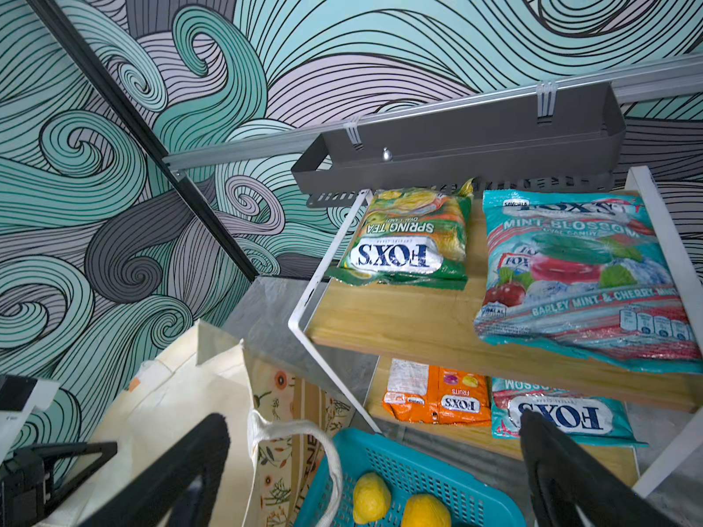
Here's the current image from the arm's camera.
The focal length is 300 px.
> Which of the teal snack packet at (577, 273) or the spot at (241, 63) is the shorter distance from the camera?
the teal snack packet at (577, 273)
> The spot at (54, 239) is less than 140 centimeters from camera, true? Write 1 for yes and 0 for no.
1
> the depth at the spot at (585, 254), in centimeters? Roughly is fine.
20 centimeters
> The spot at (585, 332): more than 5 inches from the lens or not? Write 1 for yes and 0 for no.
1
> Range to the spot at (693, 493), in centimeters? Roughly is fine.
34 centimeters
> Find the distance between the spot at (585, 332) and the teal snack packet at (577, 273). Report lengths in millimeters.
39 millimeters
